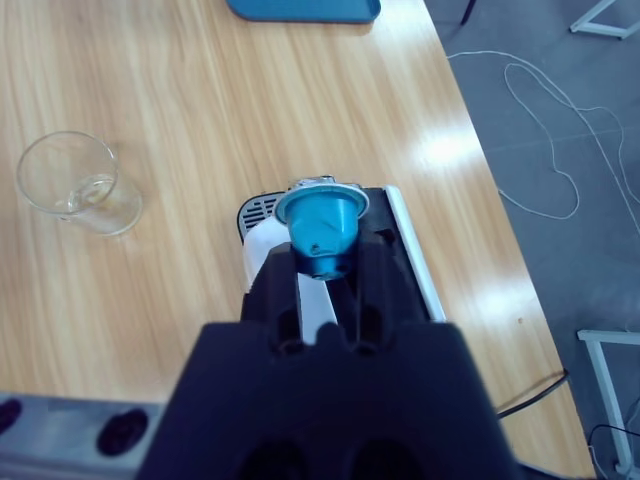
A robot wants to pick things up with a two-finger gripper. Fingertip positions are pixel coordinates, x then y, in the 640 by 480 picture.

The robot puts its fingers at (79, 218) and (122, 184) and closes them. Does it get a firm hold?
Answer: No

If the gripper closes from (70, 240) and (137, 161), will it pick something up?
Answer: Yes

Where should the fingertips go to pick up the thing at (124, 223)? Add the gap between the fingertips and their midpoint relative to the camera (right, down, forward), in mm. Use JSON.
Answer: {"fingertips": [[32, 215], [118, 149]], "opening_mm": 90, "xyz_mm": [-222, -65, 259]}

